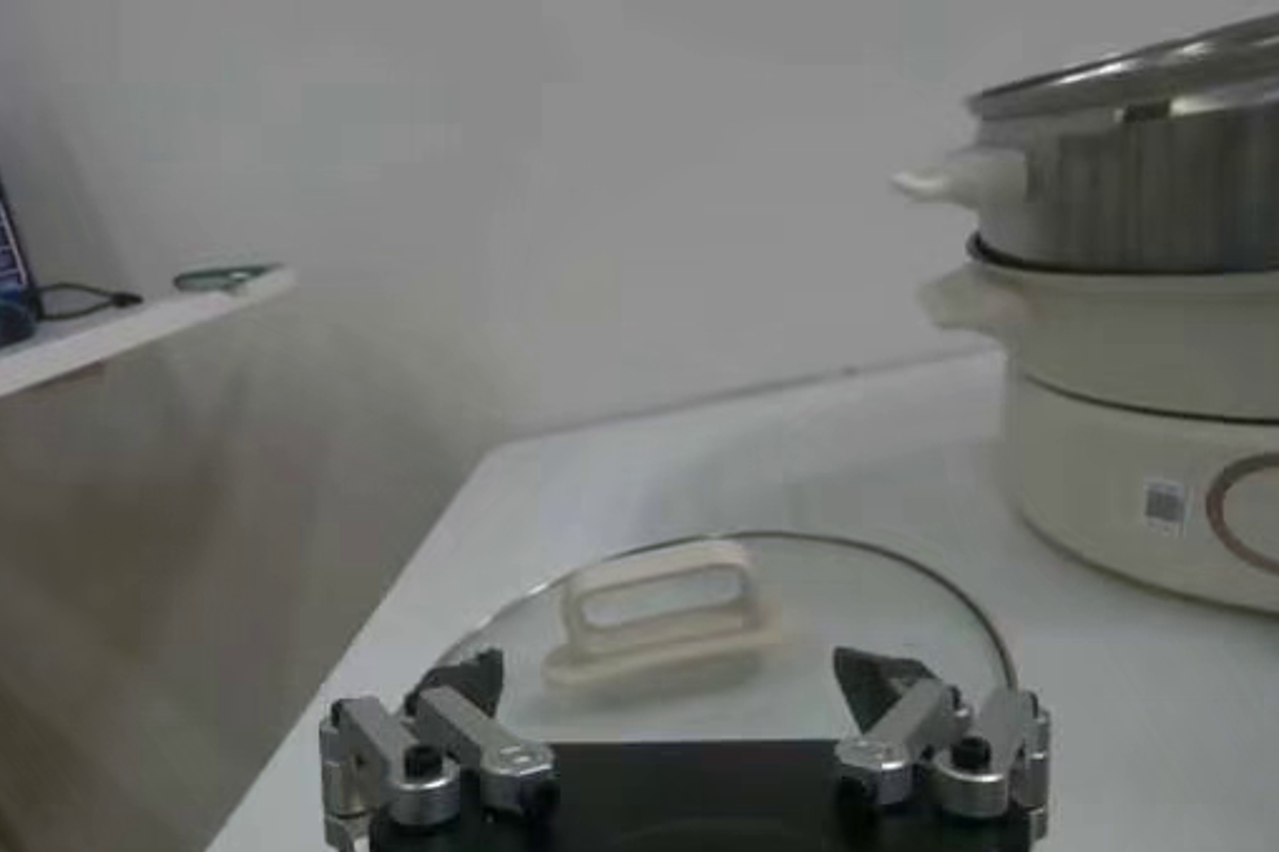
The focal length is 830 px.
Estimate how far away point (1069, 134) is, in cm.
32.2
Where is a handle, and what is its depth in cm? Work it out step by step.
Position in the image: (981, 174)
Edges: (893, 179), (1026, 179)
Size in pixels = 1026 - 893 = 133 px
Physical size: about 5.9 cm
Distance = focal length * physical size / size in pixels = 830 * 5.9 / 133 = 36.8 cm
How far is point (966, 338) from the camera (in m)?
0.72
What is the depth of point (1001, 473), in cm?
50.5
